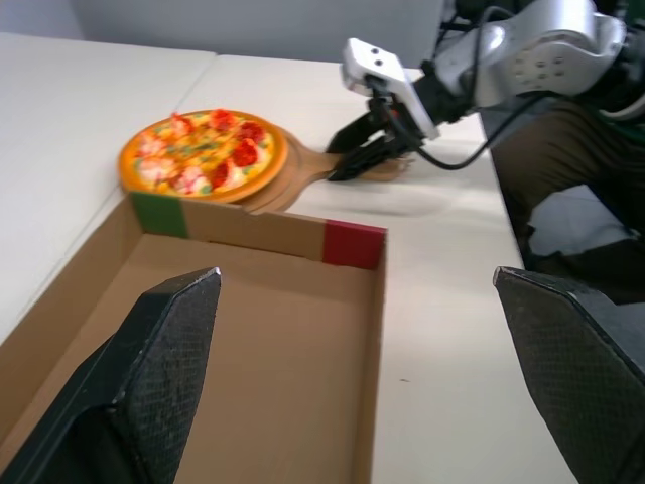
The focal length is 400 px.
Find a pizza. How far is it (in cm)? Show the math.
Location: (214, 153)
Endpoints: (127, 145), (284, 160)
Apparent span = √((284 − 127)² + (160 − 145)²) = 158 px
Actual span ≈ 15.8 cm
Distance = focal length × actual span ÷ apparent span = 400 × 15.8 ÷ 158 = 40.0 cm
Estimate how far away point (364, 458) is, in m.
0.209
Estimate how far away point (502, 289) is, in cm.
10.0
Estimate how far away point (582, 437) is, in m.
0.070
